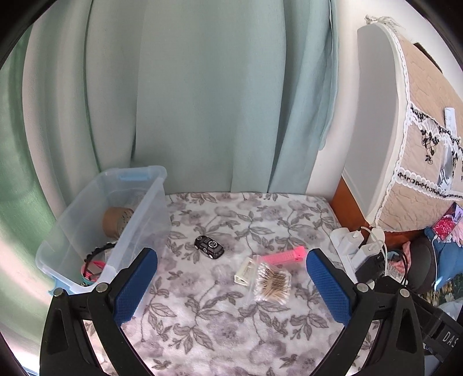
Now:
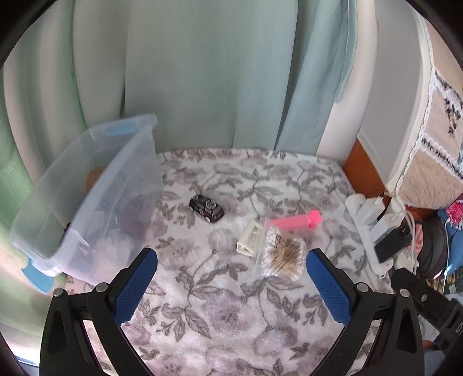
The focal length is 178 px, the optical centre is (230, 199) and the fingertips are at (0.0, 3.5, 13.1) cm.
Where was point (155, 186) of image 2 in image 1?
[164, 226]
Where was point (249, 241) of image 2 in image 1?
[244, 274]
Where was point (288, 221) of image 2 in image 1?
[277, 257]
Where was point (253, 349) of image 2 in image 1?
[249, 359]
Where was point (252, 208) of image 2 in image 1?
[248, 246]
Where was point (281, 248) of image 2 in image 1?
[270, 279]
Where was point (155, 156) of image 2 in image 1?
[164, 201]
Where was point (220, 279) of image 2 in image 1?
[221, 304]
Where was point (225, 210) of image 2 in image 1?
[225, 248]
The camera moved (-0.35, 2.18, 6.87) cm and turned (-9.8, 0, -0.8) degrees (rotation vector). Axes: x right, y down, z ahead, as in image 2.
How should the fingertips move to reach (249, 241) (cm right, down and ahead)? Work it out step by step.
Match in image 1: (244, 274)
Lens distortion: small
Corrected for the turn = (244, 274) rotated by (9.8, 0, 0.8) degrees = (242, 240)
Parallax in x = 242 - 249 = -7 px, too small to triangulate
Depth ≈ 26.9 cm
Right of the camera ≈ 2.9 cm
Down from the camera ≈ 6.6 cm
Offset = (right, down, depth) - fingertips = (2.9, 6.6, 26.9) - (0.0, 3.5, 13.1) = (2.9, 3.1, 13.8) cm
Would the fingertips close on that exact spot? no
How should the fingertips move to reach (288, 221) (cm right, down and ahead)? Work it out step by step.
Match in image 1: (277, 257)
Lens distortion: small
Corrected for the turn = (277, 257) rotated by (9.8, 0, 0.8) degrees = (275, 225)
Parallax in x = 275 - 288 = -13 px
Pixels from centre = 275 - 230 = 45 px
Depth = (focal length · move right - pixels from centre · move ahead) / parallax = (178 · (-0.35) - 45 · 6.87) / (-13) = (-62.3 - 309.15) / (-13) = -371.45 / (-13) = 28.6 cm
Right of the camera ≈ 9.8 cm
Down from the camera ≈ 3.8 cm
Offset = (right, down, depth) - fingertips = (9.8, 3.8, 28.6) - (0.0, 3.5, 13.1) = (9.8, 0.3, 15.5) cm
Would the fingertips close on that exact spot? no
